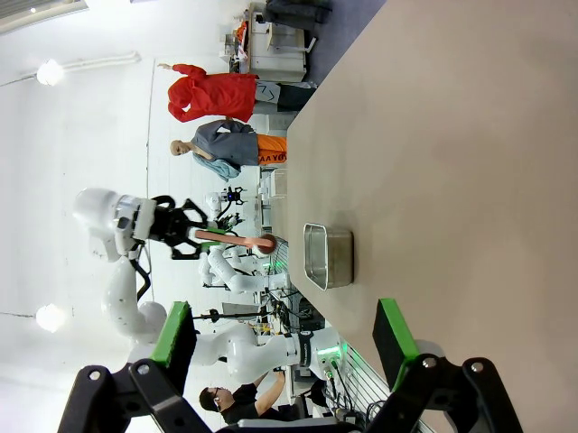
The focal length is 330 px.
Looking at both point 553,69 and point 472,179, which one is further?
point 472,179

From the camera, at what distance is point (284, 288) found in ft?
7.124

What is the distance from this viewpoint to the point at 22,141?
357.9cm

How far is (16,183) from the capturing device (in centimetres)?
357.3

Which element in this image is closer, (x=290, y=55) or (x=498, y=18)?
(x=498, y=18)

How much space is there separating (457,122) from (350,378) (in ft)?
3.091

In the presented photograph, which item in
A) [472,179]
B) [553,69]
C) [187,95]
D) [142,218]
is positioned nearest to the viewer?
[553,69]

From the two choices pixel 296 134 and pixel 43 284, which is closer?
pixel 296 134

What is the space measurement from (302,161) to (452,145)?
27.18 inches

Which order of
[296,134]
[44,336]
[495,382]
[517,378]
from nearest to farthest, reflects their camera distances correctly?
[495,382] → [517,378] → [296,134] → [44,336]

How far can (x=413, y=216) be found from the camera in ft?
1.335

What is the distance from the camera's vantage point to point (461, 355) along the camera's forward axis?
0.300 meters

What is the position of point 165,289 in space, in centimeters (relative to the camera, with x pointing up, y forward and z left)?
(-91.3, 421.4, 171.5)

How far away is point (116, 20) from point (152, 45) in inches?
28.56

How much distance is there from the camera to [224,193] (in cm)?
269.8

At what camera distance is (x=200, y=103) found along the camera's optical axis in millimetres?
3040

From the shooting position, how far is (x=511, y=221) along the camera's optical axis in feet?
0.791

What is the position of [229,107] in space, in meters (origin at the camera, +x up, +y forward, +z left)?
(1.193, 3.214, 0.629)

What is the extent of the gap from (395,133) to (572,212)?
30.0 centimetres

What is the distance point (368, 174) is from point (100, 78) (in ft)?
15.991

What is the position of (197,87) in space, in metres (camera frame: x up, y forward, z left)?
(1.340, 2.974, 0.926)

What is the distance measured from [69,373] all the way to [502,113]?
5274 millimetres

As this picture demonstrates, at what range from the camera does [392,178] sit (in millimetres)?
457
